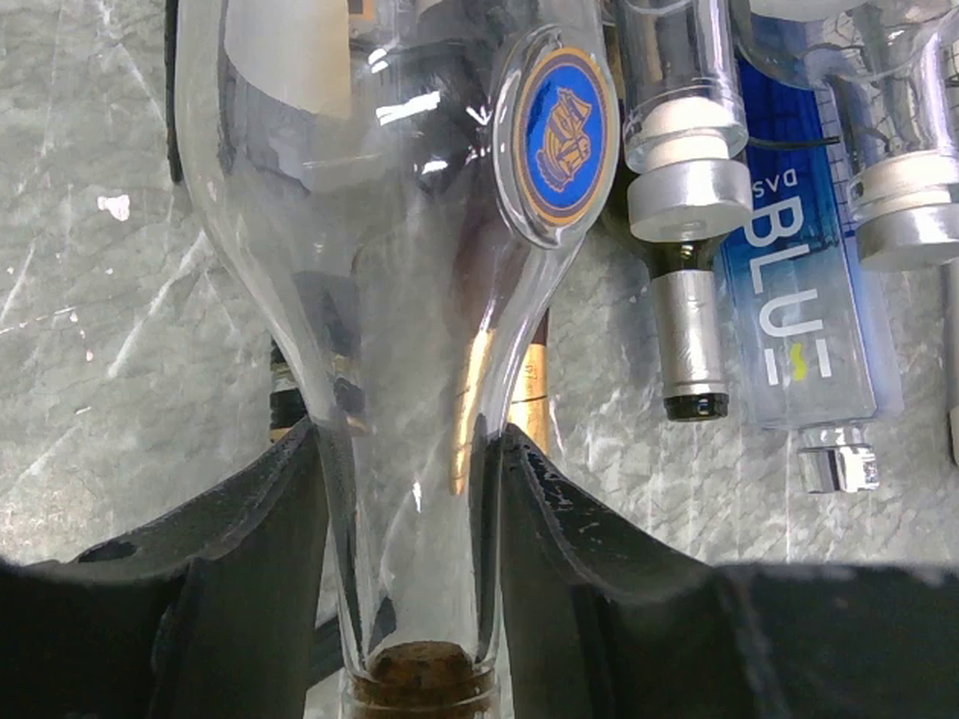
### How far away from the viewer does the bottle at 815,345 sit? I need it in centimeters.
Around 31.7 centimeters.

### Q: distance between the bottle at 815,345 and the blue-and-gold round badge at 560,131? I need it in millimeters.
Around 263 millimeters.

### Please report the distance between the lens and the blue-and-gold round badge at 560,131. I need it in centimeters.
The camera is 11.1 centimeters from the blue-and-gold round badge at 560,131.

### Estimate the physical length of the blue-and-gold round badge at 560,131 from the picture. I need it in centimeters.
2.9 centimeters.

